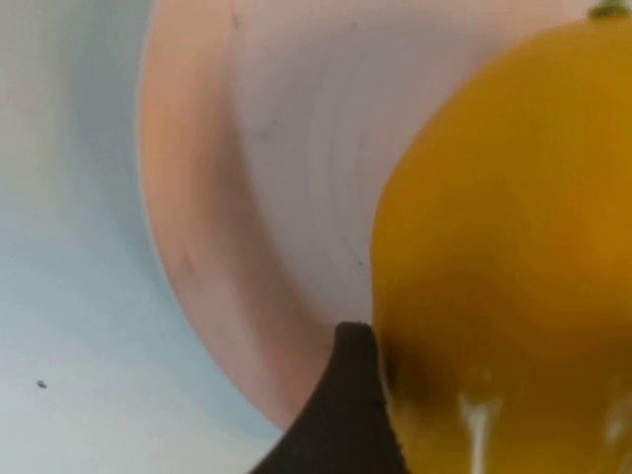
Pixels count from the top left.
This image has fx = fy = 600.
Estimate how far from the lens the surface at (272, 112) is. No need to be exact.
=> about 15 cm
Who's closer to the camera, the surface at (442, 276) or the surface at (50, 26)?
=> the surface at (442, 276)
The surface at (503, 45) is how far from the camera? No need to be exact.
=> about 14 cm
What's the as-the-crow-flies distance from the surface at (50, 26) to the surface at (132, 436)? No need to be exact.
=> about 13 cm
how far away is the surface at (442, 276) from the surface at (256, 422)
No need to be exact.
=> about 11 cm
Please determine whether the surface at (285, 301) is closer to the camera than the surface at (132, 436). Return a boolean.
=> true
